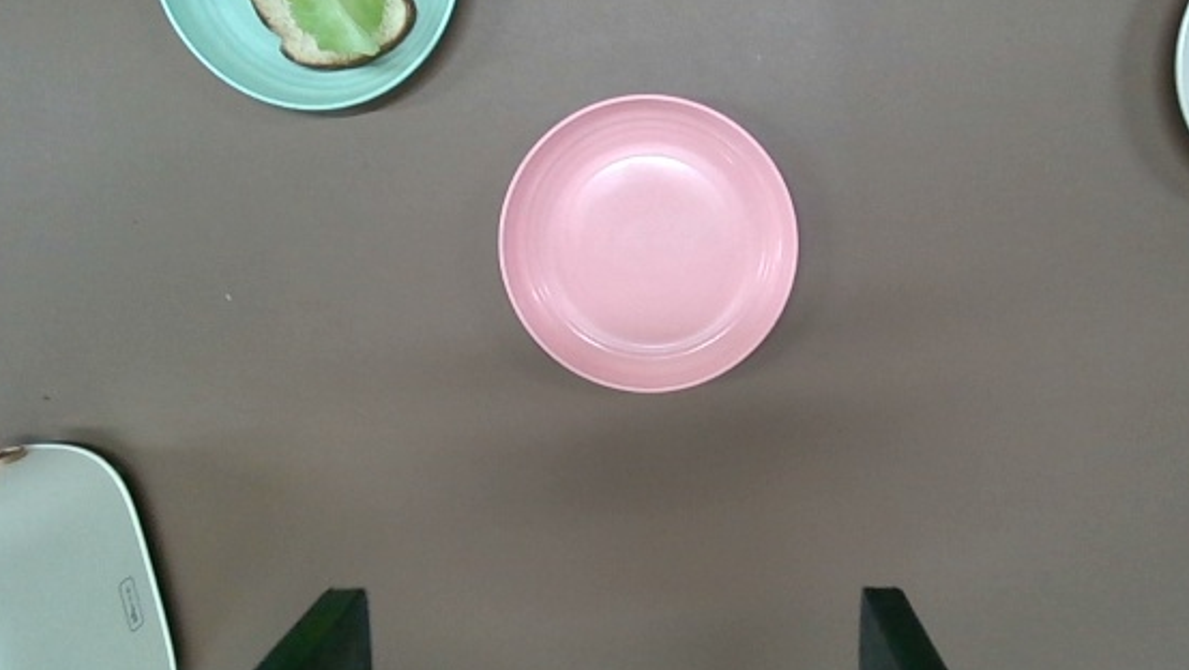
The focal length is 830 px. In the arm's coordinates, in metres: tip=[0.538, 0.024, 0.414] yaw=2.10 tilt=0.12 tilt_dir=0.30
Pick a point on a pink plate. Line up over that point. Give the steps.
Pink plate: pixel (649, 243)
Going straight down, the gripper lands at: (670, 261)
Error right in the image ≈ -0.014 m
Error up in the image ≈ 0.013 m
Image right, in the arm's axes = (cos(yaw), sin(yaw)) = (cos(2.10), sin(2.10)) = (-0.505, 0.863)
Image up, in the arm's axes = (-sin(yaw), cos(yaw)) = (-0.863, -0.505)
Move = error right * image right + error up * image up = -0.014 * (-0.505, 0.863) + 0.013 * (-0.863, -0.505) = (-0.004, -0.019) m
Goal = tip + move = (0.538, 0.024) + (-0.004, -0.019) = (0.534, 0.005) m
Distance to move = sqrt((-0.004)^2 + (-0.019)^2) = 0.019 m
Lined up to begin with (within 0.02 m)? 0.019 < 0.02, so yes
